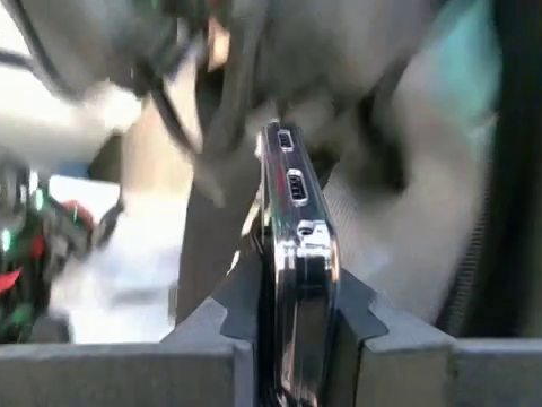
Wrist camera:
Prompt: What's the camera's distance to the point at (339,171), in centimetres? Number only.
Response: 23.9

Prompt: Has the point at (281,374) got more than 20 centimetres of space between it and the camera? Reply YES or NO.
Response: NO

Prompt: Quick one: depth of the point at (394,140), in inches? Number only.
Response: 8.9

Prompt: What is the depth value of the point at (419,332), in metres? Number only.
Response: 0.062

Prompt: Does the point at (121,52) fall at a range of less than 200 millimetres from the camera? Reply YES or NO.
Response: YES

